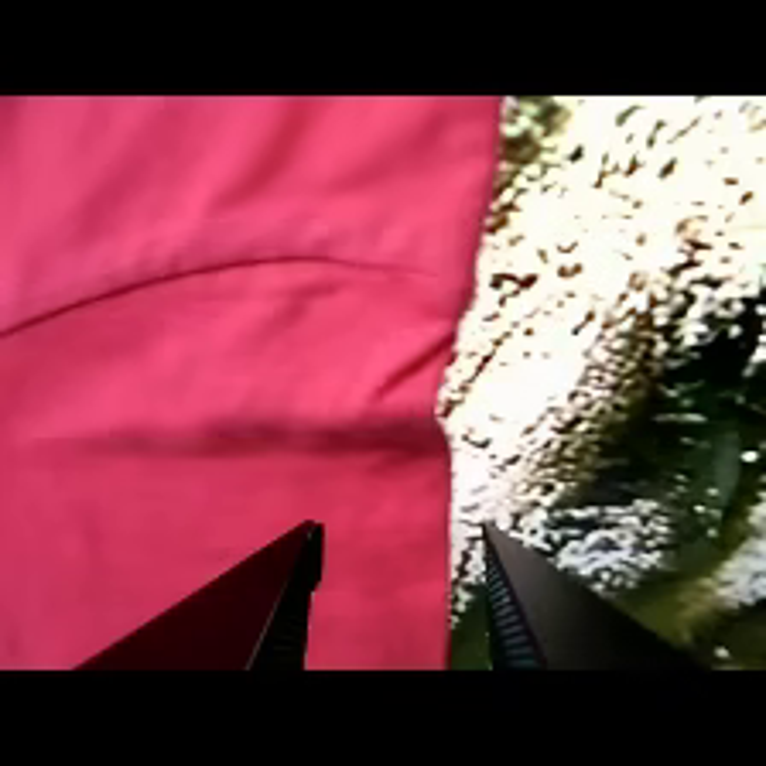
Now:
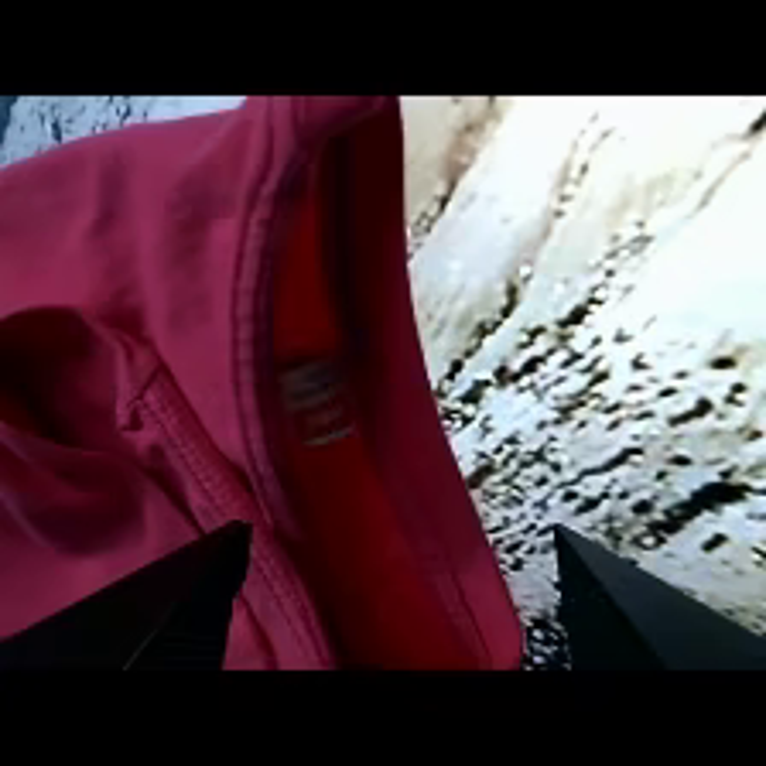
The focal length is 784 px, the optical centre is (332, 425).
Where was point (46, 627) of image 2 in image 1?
on the gripper
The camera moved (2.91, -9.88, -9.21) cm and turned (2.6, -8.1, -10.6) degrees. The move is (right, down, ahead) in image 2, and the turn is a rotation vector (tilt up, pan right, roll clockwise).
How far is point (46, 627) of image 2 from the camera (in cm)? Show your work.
Same point in image 1: it moves with the camera, so can't triangulate
Depth: about 11.4 cm
